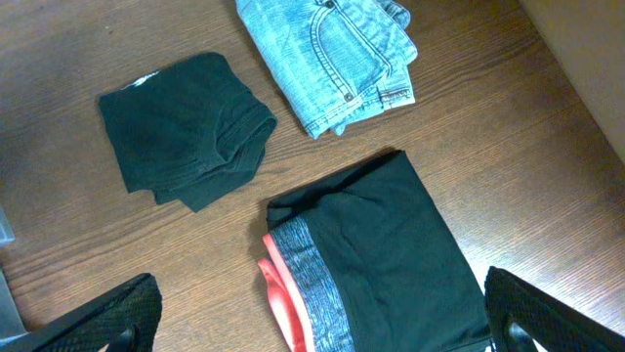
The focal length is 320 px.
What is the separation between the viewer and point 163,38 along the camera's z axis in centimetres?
39.0

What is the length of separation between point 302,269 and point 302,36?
0.247m

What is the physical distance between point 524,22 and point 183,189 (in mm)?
476

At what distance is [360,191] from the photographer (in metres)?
0.347

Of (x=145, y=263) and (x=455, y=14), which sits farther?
(x=455, y=14)

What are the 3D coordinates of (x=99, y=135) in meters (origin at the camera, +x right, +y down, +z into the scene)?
(-0.245, -0.046, 0.365)

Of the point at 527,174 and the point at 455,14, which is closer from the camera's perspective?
the point at 527,174

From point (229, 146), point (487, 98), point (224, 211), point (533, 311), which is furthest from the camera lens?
point (487, 98)

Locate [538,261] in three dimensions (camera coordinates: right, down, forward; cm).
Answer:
(26.1, 9.9, 35.9)

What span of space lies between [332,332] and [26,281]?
0.327 metres

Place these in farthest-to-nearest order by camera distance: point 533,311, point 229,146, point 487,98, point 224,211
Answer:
1. point 487,98
2. point 224,211
3. point 229,146
4. point 533,311

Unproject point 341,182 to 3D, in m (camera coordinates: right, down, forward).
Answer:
(0.036, 0.008, 0.361)

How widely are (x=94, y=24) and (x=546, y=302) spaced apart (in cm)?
50.2

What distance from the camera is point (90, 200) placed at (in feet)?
1.154

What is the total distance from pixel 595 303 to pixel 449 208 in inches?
7.49

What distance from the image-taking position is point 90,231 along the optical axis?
34.6cm

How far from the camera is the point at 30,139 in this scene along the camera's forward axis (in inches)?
14.24

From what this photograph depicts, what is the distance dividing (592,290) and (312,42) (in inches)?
16.57

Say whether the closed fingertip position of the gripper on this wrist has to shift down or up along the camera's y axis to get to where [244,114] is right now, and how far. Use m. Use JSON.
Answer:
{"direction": "up", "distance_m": 0.100}

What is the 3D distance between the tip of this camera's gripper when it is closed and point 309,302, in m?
0.213

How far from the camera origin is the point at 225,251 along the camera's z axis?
1.141ft

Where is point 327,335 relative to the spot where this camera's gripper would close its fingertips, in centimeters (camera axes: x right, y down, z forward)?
(1.7, 11.5, 19.9)

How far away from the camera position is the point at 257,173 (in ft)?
1.193

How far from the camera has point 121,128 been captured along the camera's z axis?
33.7cm

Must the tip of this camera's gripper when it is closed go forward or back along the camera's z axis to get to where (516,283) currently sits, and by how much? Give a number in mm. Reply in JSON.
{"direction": "back", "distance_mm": 17}

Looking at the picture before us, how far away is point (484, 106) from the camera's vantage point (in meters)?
0.389

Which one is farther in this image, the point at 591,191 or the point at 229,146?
the point at 591,191
